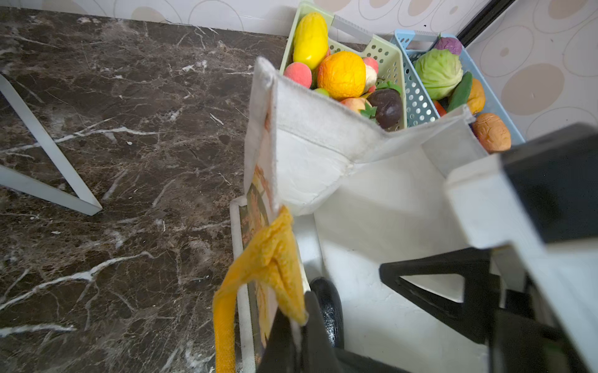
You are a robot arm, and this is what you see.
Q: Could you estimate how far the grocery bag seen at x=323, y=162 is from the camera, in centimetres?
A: ~16 cm
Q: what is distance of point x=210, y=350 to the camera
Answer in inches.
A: ~9 in
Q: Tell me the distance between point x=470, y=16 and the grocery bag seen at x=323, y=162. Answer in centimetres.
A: ~71 cm
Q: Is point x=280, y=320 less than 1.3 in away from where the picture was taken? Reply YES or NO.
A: NO
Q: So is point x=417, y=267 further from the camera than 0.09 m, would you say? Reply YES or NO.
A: YES
